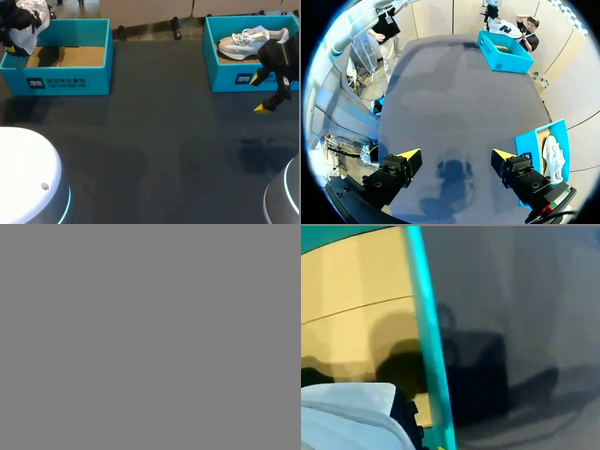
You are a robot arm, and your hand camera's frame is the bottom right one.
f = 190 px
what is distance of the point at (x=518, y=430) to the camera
It's about 32.3 cm away.

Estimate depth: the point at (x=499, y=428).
I'd estimate 31.6 cm.

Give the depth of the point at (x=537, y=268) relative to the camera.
Maybe 35.2 cm.

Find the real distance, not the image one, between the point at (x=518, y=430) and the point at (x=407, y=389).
About 22.5 cm apart.

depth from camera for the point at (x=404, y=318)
That's 29.2 cm.

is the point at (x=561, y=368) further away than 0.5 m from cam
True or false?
False

